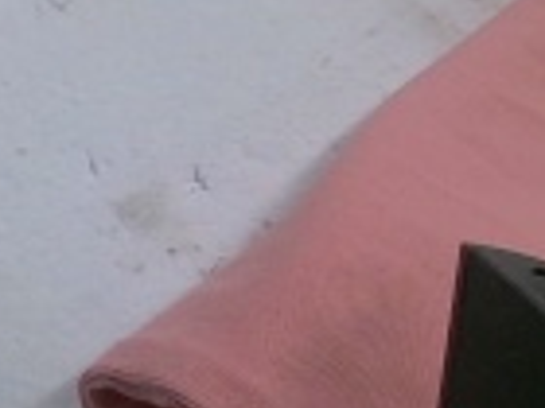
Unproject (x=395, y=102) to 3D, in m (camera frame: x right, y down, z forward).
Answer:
(0.026, -0.022, 0.194)

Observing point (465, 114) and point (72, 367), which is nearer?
point (72, 367)

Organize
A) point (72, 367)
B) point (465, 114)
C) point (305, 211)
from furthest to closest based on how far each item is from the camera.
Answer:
point (465, 114)
point (305, 211)
point (72, 367)

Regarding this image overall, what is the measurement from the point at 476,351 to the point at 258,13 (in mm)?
124

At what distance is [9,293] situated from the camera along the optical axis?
0.449ft

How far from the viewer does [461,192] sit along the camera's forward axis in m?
0.181

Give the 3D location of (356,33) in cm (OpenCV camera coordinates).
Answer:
(1.9, -4.0, 21.4)

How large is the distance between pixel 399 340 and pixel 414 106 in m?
0.071

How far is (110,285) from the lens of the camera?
14.4 centimetres

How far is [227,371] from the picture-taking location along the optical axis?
10.8 centimetres

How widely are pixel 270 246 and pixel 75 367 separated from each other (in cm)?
4.0

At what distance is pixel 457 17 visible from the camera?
23.1cm

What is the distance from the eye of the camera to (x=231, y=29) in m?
0.201

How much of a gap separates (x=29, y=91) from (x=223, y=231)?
1.94 inches

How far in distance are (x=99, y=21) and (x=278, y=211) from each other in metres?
0.061

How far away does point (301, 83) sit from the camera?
196 mm

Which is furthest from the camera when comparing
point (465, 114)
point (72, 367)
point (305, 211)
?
point (465, 114)

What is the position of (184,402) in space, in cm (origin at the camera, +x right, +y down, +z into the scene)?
(-1.0, 2.3, 9.7)

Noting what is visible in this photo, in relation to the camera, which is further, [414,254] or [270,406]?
[414,254]

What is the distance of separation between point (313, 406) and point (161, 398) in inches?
0.97

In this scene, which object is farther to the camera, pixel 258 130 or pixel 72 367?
pixel 258 130

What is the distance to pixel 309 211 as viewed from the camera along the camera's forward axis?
0.161m

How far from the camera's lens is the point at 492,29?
0.728 feet
